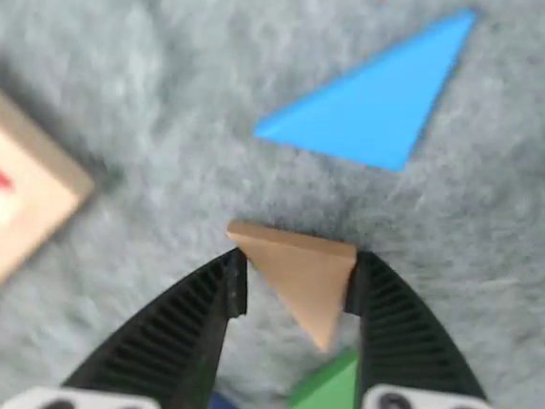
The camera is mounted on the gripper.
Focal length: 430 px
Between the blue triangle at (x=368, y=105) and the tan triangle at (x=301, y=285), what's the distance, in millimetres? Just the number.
51

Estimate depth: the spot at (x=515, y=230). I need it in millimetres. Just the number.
115

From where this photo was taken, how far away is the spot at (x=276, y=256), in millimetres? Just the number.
112

